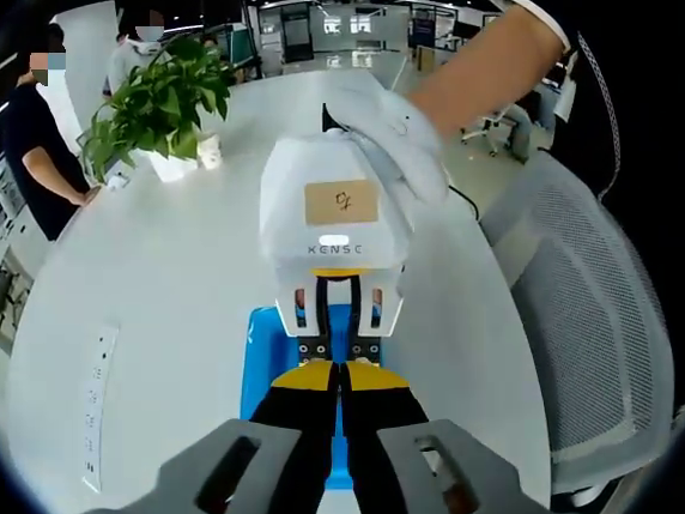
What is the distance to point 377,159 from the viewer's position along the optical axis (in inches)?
3.64

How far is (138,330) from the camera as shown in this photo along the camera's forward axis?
0.870 feet

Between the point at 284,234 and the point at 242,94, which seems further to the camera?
the point at 242,94

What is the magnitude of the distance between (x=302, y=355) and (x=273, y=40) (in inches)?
232.78

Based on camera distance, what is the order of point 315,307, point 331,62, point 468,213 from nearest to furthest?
point 315,307
point 468,213
point 331,62

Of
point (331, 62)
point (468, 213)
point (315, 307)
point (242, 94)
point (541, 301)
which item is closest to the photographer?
point (315, 307)

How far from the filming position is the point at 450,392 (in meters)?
0.22

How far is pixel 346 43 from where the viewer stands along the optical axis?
402.2 centimetres

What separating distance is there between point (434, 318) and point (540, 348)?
16.8 cm

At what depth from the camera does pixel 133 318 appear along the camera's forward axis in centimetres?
27.7

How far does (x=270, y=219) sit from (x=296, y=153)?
29 mm

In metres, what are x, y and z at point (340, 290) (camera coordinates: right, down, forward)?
(-0.002, 0.041, 0.306)

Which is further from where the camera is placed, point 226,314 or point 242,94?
point 242,94

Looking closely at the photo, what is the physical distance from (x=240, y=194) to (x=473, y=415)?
0.50m

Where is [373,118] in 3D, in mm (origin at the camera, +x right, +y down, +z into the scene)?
(11, -51, 83)

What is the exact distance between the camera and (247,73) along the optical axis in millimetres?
1318

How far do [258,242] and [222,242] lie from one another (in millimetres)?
63

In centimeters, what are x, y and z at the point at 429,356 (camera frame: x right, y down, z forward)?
(9.3, 10.7, 24.7)

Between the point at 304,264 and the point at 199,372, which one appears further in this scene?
the point at 199,372

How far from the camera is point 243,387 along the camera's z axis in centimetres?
18.5

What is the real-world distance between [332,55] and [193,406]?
6076mm

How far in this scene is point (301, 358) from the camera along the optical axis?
16.8 cm

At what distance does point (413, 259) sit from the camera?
330 millimetres
